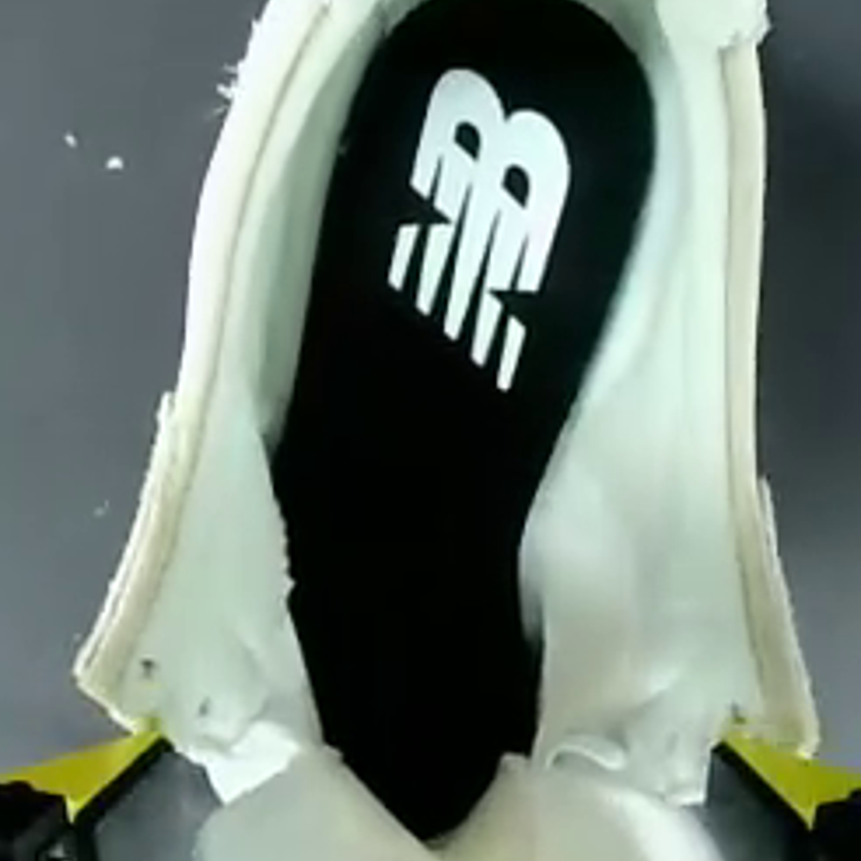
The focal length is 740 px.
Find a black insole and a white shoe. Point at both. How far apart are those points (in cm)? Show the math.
Black insole: pixel (498, 117), depth ≈ 12.4 cm
White shoe: pixel (477, 309), depth ≈ 14.2 cm
Offset in the image plane ≈ 3.3 cm
Depth offset = 14.2 − 12.4 = 1.8 cm
Distance = √(offset in the image plane² + depth offset²) = √(3.3² + 1.8²) = 3.8 cm
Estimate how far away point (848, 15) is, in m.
0.146
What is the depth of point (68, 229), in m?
0.167
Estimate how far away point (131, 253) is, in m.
0.171
